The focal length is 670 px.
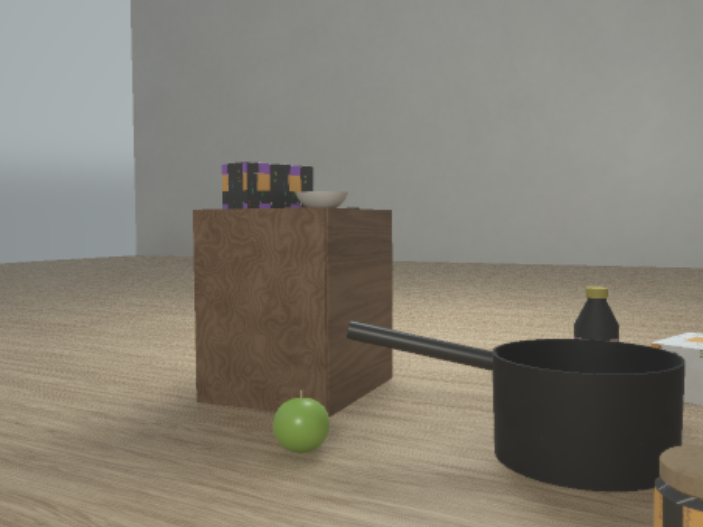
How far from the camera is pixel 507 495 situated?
642 millimetres

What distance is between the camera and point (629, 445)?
64.3 centimetres

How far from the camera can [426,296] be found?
2.38 m

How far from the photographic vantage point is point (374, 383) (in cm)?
105.2

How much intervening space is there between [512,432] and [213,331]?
0.46 m

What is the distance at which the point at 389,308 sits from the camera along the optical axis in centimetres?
111.2

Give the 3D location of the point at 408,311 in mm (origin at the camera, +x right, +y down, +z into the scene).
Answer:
(167, 144, 1968)

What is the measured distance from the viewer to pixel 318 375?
90.4cm

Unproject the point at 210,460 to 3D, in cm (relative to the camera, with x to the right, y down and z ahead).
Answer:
(-15.6, 21.9, 74.3)

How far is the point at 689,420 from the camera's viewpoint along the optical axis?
2.867ft

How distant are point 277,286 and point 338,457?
0.27 m

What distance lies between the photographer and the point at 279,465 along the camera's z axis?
0.73 m

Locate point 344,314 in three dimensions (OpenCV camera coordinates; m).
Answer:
(-0.010, 0.074, 0.944)

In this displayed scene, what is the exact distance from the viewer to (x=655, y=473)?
65.4cm
